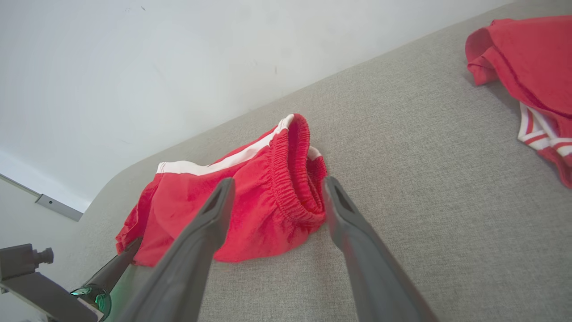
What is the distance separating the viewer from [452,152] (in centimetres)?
18.6

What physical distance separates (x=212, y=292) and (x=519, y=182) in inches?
10.72

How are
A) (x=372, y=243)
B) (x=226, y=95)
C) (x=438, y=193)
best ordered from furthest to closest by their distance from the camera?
1. (x=226, y=95)
2. (x=438, y=193)
3. (x=372, y=243)

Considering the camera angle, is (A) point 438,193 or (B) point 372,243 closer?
(B) point 372,243

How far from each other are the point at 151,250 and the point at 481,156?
0.38 meters

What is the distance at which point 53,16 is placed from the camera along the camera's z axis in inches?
17.94

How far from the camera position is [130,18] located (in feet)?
1.51

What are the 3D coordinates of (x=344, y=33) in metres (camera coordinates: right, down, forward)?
(0.124, -0.312, 0.465)

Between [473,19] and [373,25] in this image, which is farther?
[373,25]

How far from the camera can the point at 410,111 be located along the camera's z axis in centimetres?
23.4

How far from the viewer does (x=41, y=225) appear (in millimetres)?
872

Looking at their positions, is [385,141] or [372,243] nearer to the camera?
[372,243]

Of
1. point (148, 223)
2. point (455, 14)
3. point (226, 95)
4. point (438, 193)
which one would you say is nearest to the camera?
point (438, 193)

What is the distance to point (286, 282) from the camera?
18.7 centimetres

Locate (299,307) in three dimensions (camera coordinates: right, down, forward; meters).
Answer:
(0.010, 0.102, 0.172)

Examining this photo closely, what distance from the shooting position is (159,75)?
55.5 cm

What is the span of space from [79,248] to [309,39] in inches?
24.63

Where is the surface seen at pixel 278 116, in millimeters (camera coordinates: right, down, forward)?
(-14, -101, 357)

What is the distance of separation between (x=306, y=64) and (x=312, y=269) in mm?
481

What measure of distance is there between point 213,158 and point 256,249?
0.685 ft

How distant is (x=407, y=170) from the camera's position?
194 millimetres

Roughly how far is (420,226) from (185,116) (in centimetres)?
66.0

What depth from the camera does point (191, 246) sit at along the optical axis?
6.9cm
